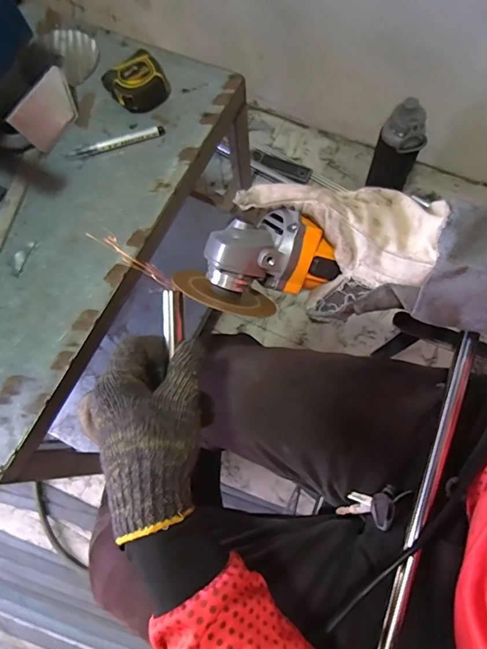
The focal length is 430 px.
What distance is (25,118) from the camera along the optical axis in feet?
1.855

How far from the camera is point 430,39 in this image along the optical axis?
87.2 centimetres

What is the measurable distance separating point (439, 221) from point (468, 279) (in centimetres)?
5.0

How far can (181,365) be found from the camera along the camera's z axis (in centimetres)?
34.0

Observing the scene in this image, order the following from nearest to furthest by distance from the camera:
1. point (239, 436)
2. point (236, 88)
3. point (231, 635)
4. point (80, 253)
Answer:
point (231, 635) → point (239, 436) → point (80, 253) → point (236, 88)

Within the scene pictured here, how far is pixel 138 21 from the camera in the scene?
3.736ft

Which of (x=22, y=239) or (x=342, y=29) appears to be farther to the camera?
(x=342, y=29)

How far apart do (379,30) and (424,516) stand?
3.040 feet

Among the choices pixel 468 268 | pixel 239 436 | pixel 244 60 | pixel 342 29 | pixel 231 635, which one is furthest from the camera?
pixel 244 60

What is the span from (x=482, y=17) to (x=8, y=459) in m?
1.073

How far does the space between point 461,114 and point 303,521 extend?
969 mm

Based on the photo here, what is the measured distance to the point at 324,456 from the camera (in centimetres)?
42.4

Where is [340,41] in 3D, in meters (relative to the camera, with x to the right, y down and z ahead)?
(0.213, -0.622, 0.945)

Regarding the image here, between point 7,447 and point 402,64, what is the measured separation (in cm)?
102.5

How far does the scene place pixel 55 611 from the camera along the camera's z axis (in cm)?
91.3

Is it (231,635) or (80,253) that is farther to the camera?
(80,253)

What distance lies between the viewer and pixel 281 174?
3.789 ft

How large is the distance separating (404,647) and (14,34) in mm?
788

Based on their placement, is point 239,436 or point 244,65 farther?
point 244,65

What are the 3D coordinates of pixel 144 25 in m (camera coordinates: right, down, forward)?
(-0.263, -0.794, 1.142)

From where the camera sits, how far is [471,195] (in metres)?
1.173

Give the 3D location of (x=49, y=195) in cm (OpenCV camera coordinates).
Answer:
(-25.6, -17.1, 56.9)

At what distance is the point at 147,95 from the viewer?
0.583 meters
